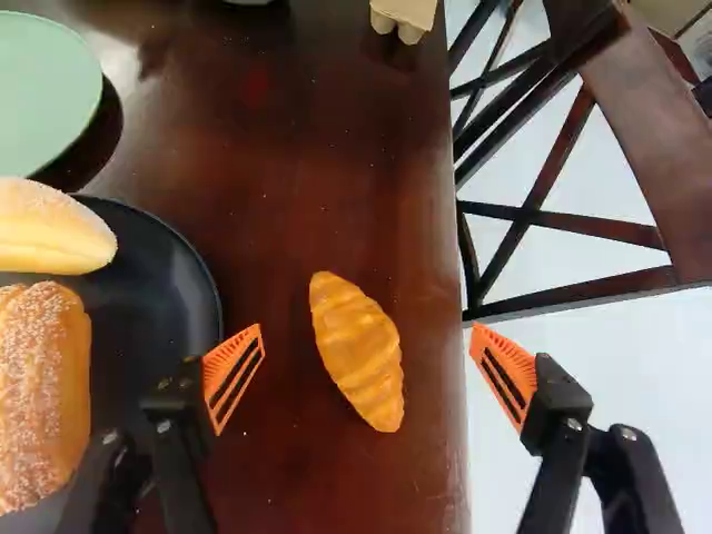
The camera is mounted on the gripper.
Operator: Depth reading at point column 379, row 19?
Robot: 39.5 cm
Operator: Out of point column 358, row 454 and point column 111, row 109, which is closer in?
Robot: point column 358, row 454
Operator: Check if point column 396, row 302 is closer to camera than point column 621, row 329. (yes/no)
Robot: yes
